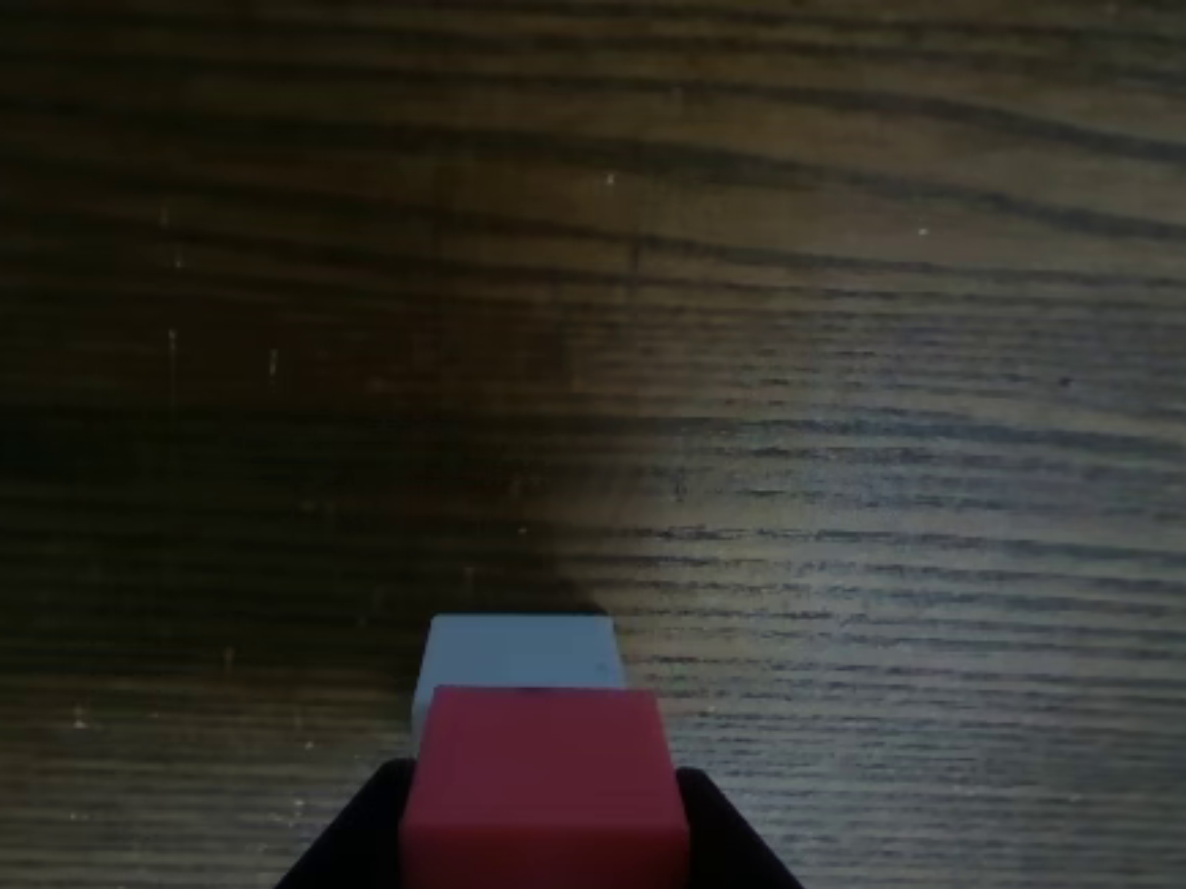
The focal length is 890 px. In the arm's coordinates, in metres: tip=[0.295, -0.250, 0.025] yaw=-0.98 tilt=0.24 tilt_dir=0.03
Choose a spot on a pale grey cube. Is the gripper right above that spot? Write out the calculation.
Pale grey cube: at (522, 655)
Where the gripper would land: (533, 820)
Gap right in the picture ≈ 0.000 m
Gap up in the picture ≈ 0.009 m
Picture right, in the arm's axes = (cos(yaw), sin(yaw)) = (cos(-0.98), sin(-0.98)) = (0.557, -0.830)
Picture up, in the arm's axes = (-sin(yaw), cos(yaw)) = (0.830, 0.557)
Move = gap right · picture right + gap up · picture up = 0.000 · (0.557, -0.830) + 0.009 · (0.830, 0.557) = (0.007, 0.005) m
Goal = tip + move = (0.295, -0.250) + (0.007, 0.005) = (0.302, -0.245) m
Distance to move = √(0.007² + 0.005²) = 0.009 m
Lined up (within 0.02 m)? 0.009 < 0.02, so yes
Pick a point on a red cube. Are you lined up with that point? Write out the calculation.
Red cube: at (538, 846)
Where the gripper would land: (533, 820)
Gap right in the picture ≈ 0.000 m
Gap up in the picture ≈ 0.011 m (as if seen from straight overhead; perspective puts the point's pixel below the landing spot)
Picture right, in the arm's axes = (cos(yaw), sin(yaw)) = (cos(-0.98), sin(-0.98)) = (0.557, -0.830)
Picture up, in the arm's axes = (-sin(yaw), cos(yaw)) = (0.830, 0.557)
Move = gap right · picture right + gap up · picture up = 0.000 · (0.557, -0.830) + 0.011 · (0.830, 0.557) = (0.009, 0.006) m
Goal = tip + move = (0.295, -0.250) + (0.009, 0.006) = (0.304, -0.244) m
Distance to move = √(0.009² + 0.006²) = 0.011 m
Lined up (within 0.02 m)? 0.011 < 0.02, so yes
